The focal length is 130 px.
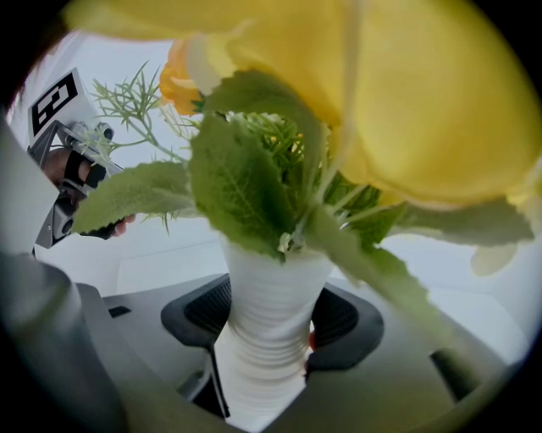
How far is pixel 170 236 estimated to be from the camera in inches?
15.48

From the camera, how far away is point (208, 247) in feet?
1.538

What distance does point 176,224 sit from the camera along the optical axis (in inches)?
15.99

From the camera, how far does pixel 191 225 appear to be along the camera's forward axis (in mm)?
452

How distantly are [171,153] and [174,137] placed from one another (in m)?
0.065

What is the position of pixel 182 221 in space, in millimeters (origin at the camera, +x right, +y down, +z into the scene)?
(-332, 26, 422)

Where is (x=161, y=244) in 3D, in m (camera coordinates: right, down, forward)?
(-0.393, 0.107, 0.369)

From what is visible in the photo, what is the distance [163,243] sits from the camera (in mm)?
373

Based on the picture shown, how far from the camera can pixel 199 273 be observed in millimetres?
315

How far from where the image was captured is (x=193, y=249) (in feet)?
1.422

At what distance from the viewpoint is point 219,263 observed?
1.240ft

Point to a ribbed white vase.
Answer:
[269, 326]
